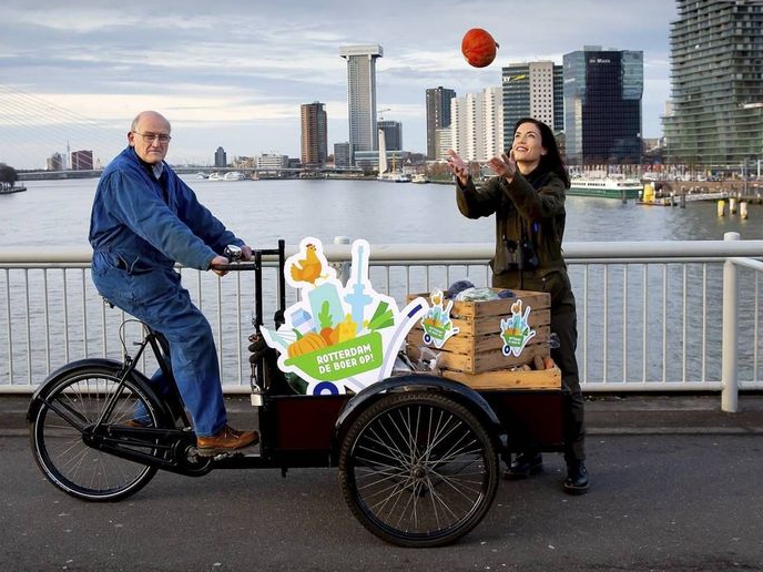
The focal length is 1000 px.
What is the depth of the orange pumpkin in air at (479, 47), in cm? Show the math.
Endpoints: (479, 27), (479, 68)
Actual size ≈ 17.6 cm
Size in pixels = 68 - 27 = 41 px
Depth = focal length · actual size / size in pixels = 1000 · 17.6 / 41 = 429.3 cm
